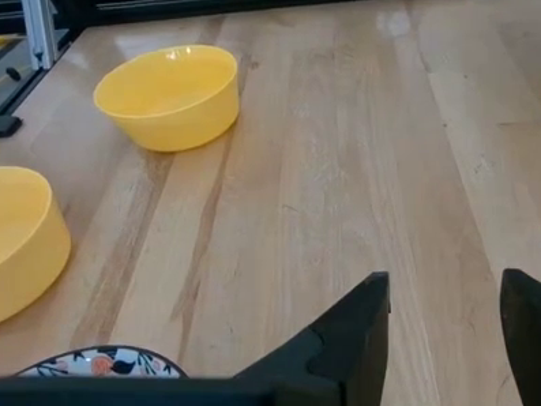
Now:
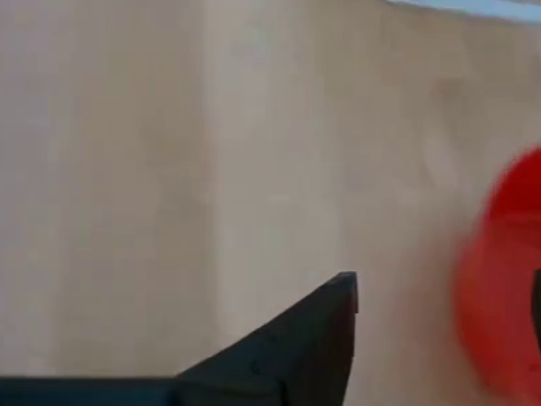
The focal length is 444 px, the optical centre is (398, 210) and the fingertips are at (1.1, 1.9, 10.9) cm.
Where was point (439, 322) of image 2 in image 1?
out of view
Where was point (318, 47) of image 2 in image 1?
[521, 162]
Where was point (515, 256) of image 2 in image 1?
out of view
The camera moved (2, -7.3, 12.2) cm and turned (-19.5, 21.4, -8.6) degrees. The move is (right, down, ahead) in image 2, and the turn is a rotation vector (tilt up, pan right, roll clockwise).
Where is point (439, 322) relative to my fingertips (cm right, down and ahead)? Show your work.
In image 1: out of view, so can't triangulate
Depth by eye ≈ 17.8 cm
Right of the camera = (x − centre x) × depth ÷ focal length = (439 − 398) × 17.8 ÷ 444 = 1.6 cm
Down from the camera = (y − centre y) × depth ÷ focal length = (322 − 210) × 17.8 ÷ 444 = 4.5 cm
Offset = (right, down, depth) − fingertips = (1.6, 4.5, 17.8) − (1.1, 1.9, 10.9) = (0.5, 2.6, 6.9) cm
Would closing now pinch that exact spot? no
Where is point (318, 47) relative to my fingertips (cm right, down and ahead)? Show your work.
In image 1: (521, 162)
Lens distortion: small
With the camera's turn undone = (521, 162) rotated by (19.5, -21.4, 8.6) degrees = (373, 9)
Parallax in x = 373 − 318 = 55 px
Pixels from centre = 373 − 398 = -25 px
Depth = (focal length × move right − pixels from centre × move ahead) ÷ parallax = (444 × 2 − (-25) × 12.2) ÷ 55 = (888 − (-305)) ÷ 55 = 1193 ÷ 55 = 21.7 cm
Right of the camera = (x − centre x) × depth ÷ focal length = (318 − 398) × 21.7 ÷ 444 = -3.9 cm
Down from the camera = (y − centre y) × depth ÷ focal length = (47 − 210) × 21.7 ÷ 444 = -8.0 cm
Offset = (right, down, depth) − fingertips = (-3.9, -8.0, 21.7) − (1.1, 1.9, 10.9) = (-5.0, -9.9, 10.8) cm
Would closing now pinch that exact spot? no
